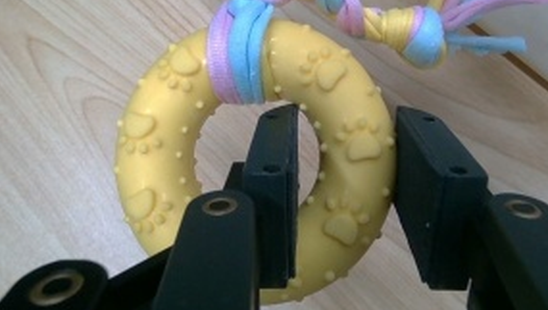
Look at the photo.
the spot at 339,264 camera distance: 9.4cm
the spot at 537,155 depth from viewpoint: 16.0cm
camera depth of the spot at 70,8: 20.9cm
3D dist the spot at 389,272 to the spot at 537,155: 7.7cm
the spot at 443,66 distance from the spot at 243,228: 14.2cm
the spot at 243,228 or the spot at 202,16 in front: the spot at 243,228
